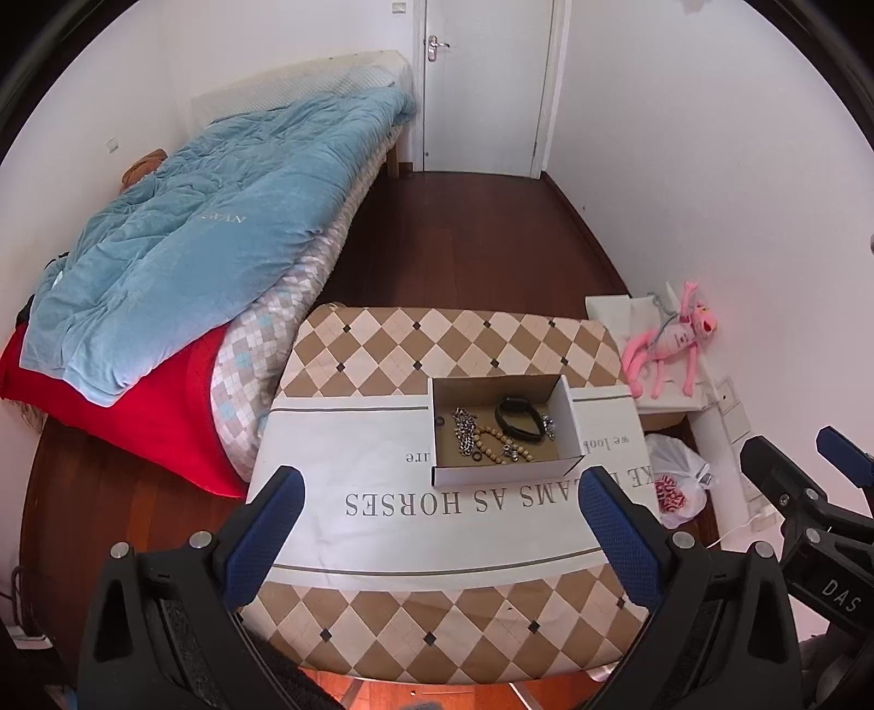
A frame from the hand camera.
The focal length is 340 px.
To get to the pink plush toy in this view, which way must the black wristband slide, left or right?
Right

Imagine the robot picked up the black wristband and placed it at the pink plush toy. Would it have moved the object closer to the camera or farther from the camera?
Farther

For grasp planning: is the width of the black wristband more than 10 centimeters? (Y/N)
N

